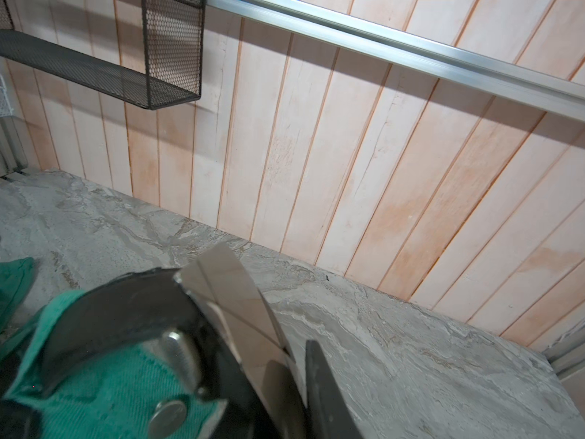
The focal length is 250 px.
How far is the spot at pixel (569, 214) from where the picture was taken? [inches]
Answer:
14.3 inches
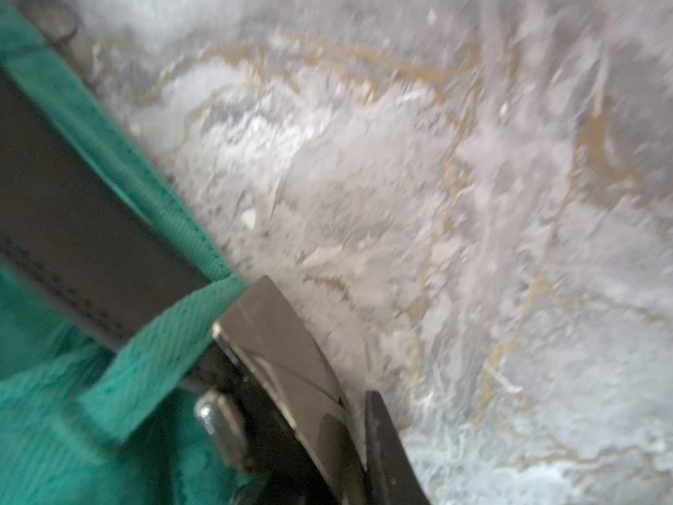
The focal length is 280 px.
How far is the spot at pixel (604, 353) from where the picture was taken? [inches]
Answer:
3.8 inches
